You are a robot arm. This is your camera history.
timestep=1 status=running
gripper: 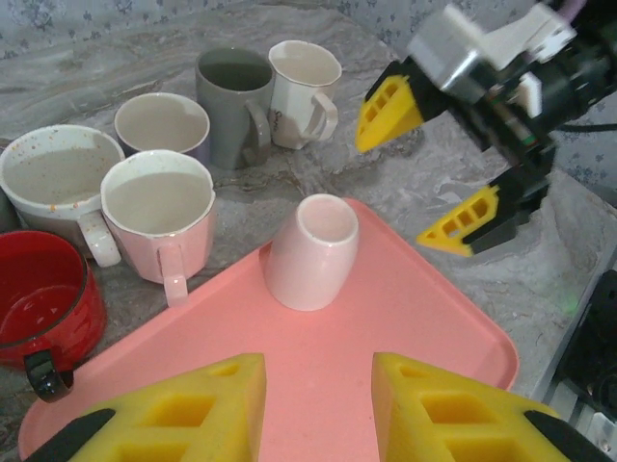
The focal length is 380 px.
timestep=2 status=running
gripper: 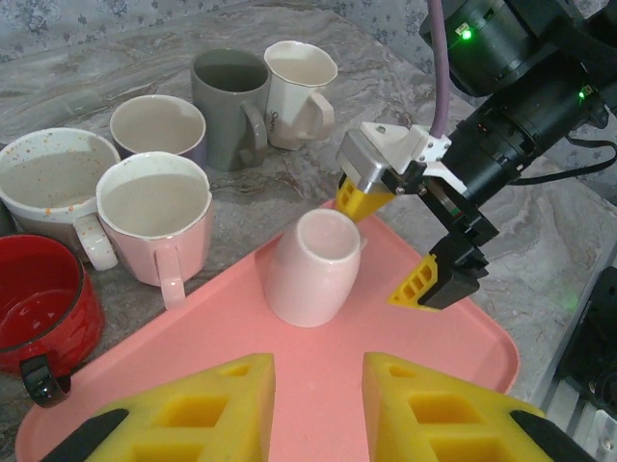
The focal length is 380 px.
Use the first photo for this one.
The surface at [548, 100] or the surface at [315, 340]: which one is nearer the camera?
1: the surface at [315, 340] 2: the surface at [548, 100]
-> 2
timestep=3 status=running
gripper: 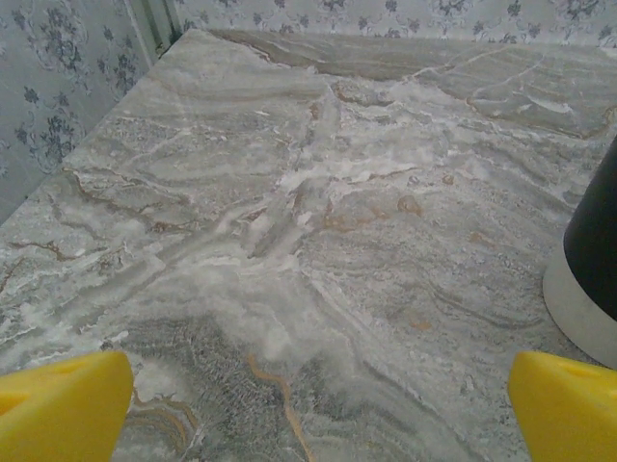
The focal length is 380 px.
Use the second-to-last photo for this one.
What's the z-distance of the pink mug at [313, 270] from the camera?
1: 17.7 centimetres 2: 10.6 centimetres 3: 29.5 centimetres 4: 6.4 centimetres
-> 3
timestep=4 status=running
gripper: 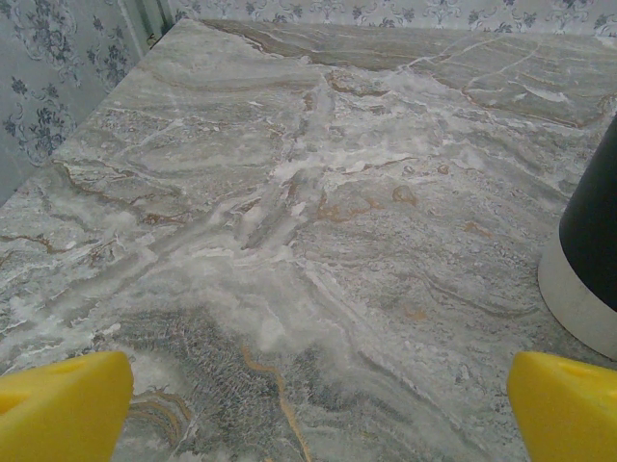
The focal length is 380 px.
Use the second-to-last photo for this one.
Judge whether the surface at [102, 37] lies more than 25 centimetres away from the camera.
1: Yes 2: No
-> 1
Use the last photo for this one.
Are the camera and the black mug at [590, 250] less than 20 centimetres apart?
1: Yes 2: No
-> 1
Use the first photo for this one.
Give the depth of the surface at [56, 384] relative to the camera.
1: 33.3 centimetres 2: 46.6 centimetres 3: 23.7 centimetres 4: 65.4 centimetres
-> 3
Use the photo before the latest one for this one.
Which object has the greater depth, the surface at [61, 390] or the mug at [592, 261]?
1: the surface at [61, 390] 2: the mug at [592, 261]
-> 2
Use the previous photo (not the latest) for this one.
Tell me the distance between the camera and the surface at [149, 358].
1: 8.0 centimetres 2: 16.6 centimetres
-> 2
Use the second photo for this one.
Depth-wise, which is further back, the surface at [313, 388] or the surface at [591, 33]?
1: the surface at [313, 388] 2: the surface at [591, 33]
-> 1
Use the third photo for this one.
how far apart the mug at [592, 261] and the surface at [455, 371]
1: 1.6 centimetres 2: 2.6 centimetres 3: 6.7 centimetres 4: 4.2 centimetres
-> 3
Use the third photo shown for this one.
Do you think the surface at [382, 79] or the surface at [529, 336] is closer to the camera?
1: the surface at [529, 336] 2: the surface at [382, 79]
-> 1
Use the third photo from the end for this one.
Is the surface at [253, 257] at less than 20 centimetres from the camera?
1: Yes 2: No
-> 2
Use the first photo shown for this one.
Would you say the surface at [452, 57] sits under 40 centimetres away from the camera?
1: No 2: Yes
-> 2
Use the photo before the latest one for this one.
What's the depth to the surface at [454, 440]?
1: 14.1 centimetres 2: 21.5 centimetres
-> 1
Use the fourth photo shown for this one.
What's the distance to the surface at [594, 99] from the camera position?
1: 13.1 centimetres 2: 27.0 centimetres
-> 2
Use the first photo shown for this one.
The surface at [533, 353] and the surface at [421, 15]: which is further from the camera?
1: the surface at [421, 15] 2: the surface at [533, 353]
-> 1
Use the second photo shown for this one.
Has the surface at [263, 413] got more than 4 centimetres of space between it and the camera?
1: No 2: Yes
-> 2
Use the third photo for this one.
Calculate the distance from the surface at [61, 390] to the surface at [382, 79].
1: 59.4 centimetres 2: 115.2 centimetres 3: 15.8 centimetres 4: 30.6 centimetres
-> 4
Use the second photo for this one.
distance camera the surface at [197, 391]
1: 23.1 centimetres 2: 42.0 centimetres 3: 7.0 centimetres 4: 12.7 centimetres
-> 3
